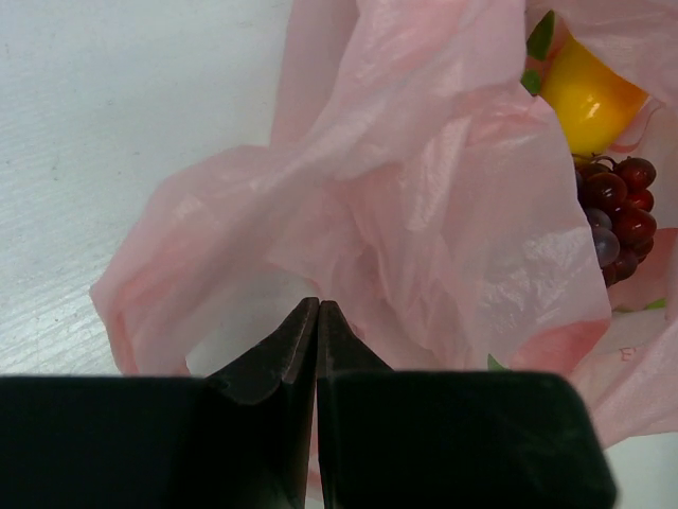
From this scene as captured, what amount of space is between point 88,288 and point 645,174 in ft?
0.936

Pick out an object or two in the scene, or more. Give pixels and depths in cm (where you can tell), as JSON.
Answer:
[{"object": "thin film", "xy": [425, 212]}, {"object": "yellow-orange fruit", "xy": [587, 95], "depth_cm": 22.5}]

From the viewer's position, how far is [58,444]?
3.0 centimetres

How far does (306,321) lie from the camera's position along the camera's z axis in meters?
0.122

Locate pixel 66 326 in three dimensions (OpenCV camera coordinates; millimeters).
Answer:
(-110, 27, 168)

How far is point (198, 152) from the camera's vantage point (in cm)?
19.7

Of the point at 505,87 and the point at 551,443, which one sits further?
the point at 505,87

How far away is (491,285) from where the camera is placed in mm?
183

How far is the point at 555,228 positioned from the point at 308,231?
0.105m

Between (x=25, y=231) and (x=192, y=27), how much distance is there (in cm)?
12.4

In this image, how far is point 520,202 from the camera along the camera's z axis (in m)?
0.172

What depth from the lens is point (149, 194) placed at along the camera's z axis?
187 mm

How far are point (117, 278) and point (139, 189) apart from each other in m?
0.043

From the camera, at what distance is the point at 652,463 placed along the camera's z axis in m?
0.271

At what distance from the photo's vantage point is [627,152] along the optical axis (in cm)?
25.8

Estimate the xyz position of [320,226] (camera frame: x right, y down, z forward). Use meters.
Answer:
(-0.006, -0.016, 0.187)

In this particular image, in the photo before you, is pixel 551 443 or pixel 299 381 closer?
pixel 551 443

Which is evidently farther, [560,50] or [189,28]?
[560,50]
